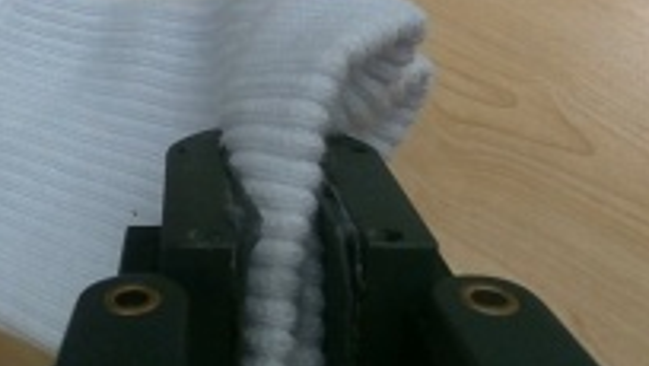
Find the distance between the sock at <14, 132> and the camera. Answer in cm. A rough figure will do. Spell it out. thirteen centimetres
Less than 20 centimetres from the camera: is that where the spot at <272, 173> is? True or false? true
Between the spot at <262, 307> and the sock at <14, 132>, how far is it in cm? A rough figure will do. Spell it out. seven centimetres
